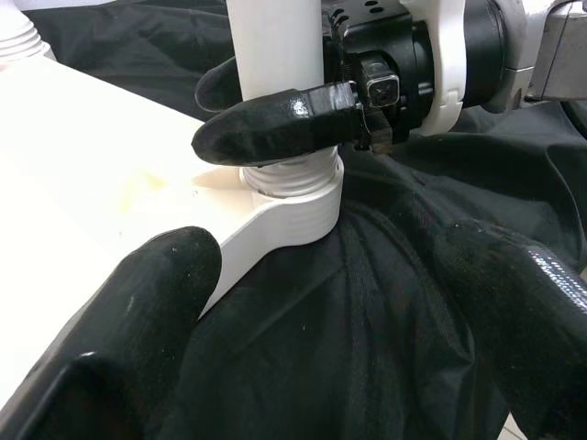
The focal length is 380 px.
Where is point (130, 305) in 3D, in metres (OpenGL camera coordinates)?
(-0.028, -0.014, -0.063)

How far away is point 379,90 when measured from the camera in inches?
5.03

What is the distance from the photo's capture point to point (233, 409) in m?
0.155

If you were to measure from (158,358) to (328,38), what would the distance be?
130 millimetres

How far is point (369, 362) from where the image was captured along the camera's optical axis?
0.540ft

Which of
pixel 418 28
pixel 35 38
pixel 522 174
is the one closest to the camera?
pixel 418 28

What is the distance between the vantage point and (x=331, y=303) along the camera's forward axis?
185mm

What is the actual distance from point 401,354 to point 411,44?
0.127 metres

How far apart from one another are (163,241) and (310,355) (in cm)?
11.0

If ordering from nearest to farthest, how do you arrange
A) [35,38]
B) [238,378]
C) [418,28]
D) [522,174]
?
[418,28]
[238,378]
[522,174]
[35,38]

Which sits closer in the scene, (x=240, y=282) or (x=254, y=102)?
(x=254, y=102)

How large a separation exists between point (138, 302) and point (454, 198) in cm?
21.0

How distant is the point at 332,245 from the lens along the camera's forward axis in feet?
0.688

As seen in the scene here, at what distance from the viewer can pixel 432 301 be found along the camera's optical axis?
0.183 meters

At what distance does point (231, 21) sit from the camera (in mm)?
136

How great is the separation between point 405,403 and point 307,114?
4.82 inches

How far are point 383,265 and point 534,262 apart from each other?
13.2cm

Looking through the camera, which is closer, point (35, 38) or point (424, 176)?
point (424, 176)

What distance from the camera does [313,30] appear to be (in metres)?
0.135

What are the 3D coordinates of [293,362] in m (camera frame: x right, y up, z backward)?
(-0.001, -0.064, -0.167)

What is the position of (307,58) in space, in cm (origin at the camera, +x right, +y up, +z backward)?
(0.4, 6.1, -13.9)

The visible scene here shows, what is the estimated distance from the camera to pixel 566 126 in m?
0.278
